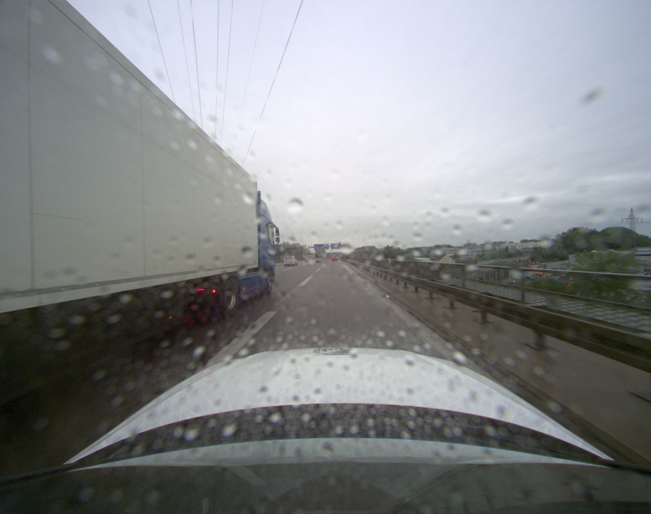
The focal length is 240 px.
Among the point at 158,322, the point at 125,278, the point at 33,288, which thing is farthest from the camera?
the point at 158,322

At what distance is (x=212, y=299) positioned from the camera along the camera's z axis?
15.2 feet

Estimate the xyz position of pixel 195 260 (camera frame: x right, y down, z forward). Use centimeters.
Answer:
(-241, 9, 436)

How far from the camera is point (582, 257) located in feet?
90.2

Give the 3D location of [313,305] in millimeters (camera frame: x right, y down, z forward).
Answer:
(-544, 1574, 7820)

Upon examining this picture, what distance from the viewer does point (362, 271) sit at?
2056cm

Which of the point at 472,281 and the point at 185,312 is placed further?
the point at 472,281

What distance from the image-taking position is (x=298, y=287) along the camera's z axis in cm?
1224

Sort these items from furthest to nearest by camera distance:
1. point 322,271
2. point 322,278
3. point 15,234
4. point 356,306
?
point 322,271, point 322,278, point 356,306, point 15,234

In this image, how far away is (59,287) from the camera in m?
2.29

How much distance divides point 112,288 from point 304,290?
8.60 m

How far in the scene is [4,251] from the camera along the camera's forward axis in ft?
6.11

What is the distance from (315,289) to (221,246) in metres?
6.49

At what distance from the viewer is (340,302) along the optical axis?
803 cm

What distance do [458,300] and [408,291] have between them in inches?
165

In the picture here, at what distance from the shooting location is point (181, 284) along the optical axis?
12.2ft

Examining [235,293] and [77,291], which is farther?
[235,293]

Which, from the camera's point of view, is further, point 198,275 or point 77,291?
point 198,275

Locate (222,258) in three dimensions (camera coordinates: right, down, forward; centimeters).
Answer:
(-249, 7, 562)

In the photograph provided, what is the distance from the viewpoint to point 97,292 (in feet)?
8.56

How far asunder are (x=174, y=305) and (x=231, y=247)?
84.7 inches

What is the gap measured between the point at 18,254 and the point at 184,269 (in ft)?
6.99

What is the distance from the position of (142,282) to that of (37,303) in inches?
44.8
